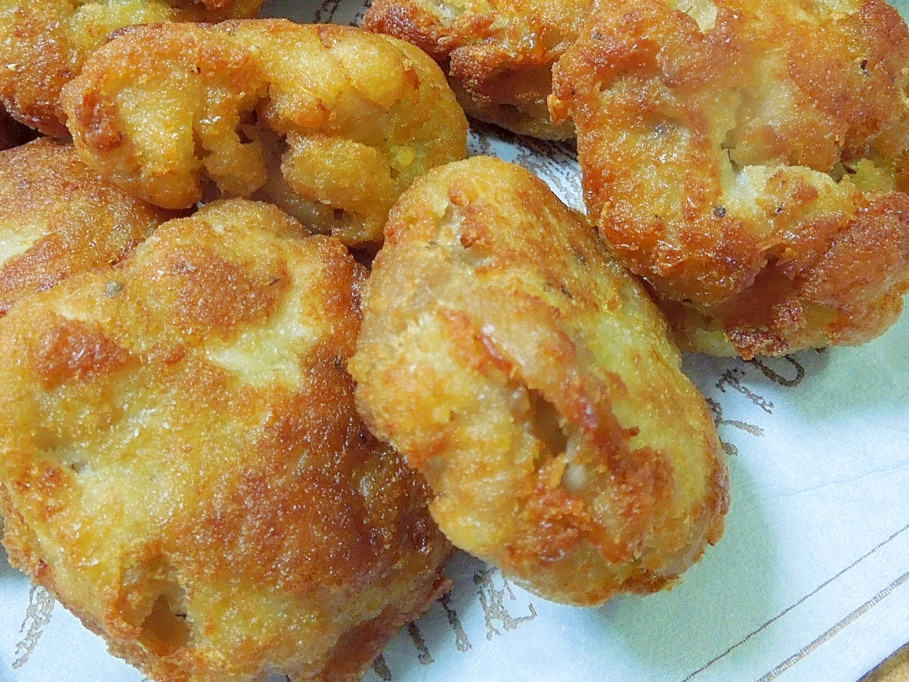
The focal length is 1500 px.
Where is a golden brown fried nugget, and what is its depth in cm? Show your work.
Pixel: (534, 390)
Edges: (412, 185), (657, 588)
Span in the image = sqrt((657 - 412)^2 + (588 - 185)^2) = 472 px
Actual span: about 5.3 cm
Distance from the camera = focal length * actual span / span in the image = 1500 * 5.3 / 472 = 16.8 cm
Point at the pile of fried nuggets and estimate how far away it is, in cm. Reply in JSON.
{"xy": [295, 157], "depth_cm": 20.2}
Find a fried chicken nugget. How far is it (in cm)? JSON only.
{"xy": [205, 461], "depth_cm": 17.6}
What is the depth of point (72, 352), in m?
0.176
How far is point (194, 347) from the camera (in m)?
0.181
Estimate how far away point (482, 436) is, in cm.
16.2
